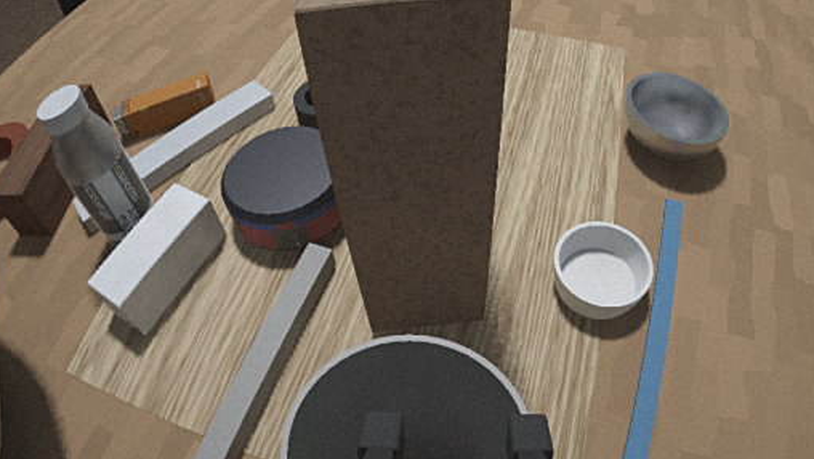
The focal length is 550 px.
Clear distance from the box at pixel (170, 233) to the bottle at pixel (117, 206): 14mm
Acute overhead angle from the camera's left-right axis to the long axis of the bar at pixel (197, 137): 43 degrees
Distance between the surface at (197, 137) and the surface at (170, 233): 114mm
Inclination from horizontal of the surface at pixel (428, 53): 90 degrees
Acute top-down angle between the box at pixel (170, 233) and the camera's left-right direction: 61 degrees
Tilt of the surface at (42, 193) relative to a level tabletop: 90 degrees
